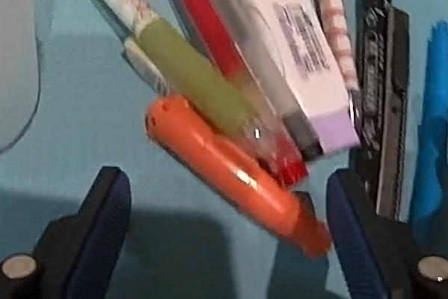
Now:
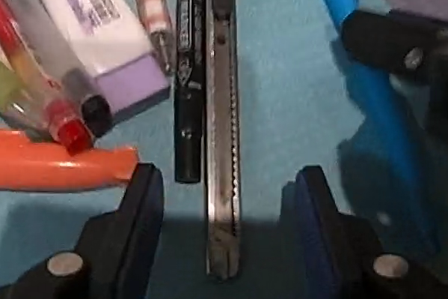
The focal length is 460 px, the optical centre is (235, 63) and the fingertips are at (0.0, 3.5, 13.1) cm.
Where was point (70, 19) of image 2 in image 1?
[287, 57]
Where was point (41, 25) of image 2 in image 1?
[259, 55]
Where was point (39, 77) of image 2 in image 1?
[267, 110]
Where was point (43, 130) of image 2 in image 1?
[265, 159]
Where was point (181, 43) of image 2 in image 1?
[367, 105]
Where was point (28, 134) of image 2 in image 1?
[243, 157]
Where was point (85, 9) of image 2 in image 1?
[301, 52]
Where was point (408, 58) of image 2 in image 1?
out of view
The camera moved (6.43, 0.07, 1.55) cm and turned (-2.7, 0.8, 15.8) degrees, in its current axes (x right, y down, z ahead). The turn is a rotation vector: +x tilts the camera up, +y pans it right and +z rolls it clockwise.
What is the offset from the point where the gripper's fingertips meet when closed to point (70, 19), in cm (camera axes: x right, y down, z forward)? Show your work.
Match in image 1: (287, 57)
Lens distortion: small
With the camera's turn undone = (287, 57) rotated by (2.7, -0.8, -15.8) degrees = (274, 23)
Shift in x = 274 - 70 = 204 px
Pixels from centre = 274 - 235 = 39 px
Depth = (focal length * move right - pixels from centre * move ahead) / shift = (460 * 6.43 - 39 * 1.55) / 204 = (2957.8 - 60.45) / 204 = 2897.35 / 204 = 14.2 cm
Right of the camera ~ -5.4 cm
Down from the camera ~ -1.4 cm
Offset = (right, down, depth) - fingertips = (-5.4, -1.4, 14.2) - (0.0, 3.5, 13.1) = (-5.4, -4.9, 1.1) cm
Would the fingertips close on that exact spot? no
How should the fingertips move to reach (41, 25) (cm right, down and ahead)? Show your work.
Match in image 1: (259, 55)
Lens distortion: significant, but it mostly cancels in the depth
With the camera's turn undone = (259, 55) rotated by (2.7, -0.8, -15.8) degrees = (247, 28)
Shift in x = 247 - 41 = 206 px
Pixels from centre = 247 - 235 = 12 px
Depth = (focal length * move right - pixels from centre * move ahead) / shift = (460 * 6.43 - 12 * 1.55) / 206 = (2957.8 - 18.6) / 206 = 2939.2 / 206 = 14.3 cm
Right of the camera ~ -6.5 cm
Down from the camera ~ -1.3 cm
Offset = (right, down, depth) - fingertips = (-6.5, -1.3, 14.3) - (0.0, 3.5, 13.1) = (-6.5, -4.8, 1.2) cm
Would the fingertips close on that exact spot? no
